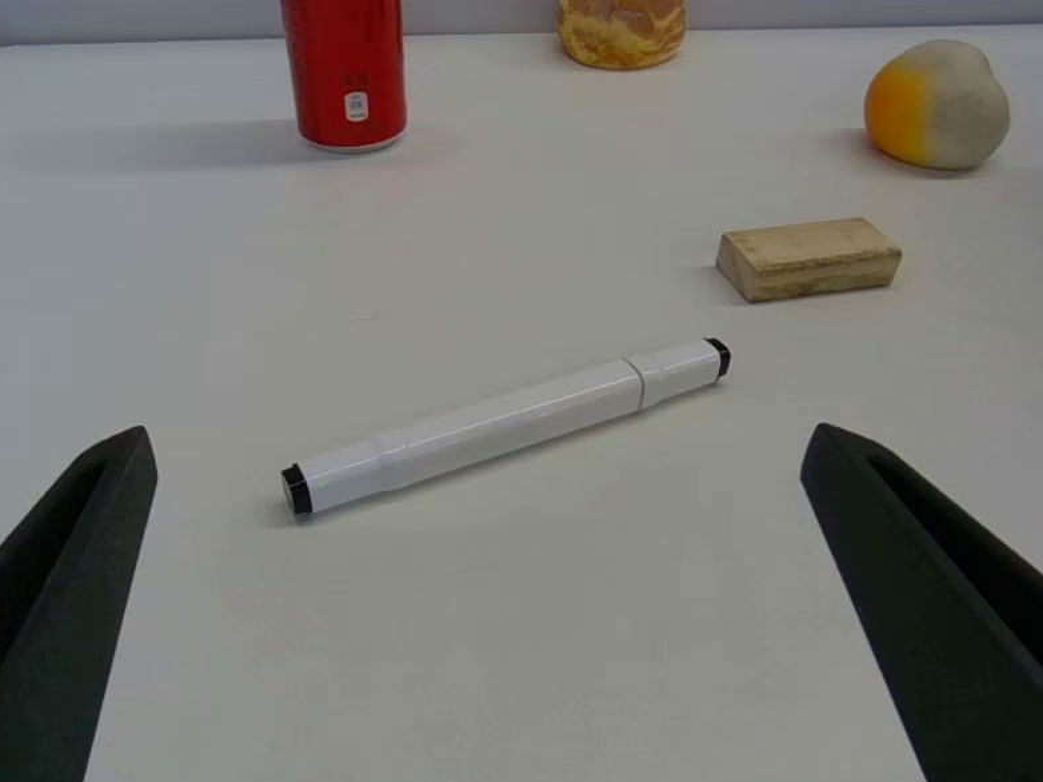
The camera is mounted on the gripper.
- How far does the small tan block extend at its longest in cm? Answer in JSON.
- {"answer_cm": 6.7}
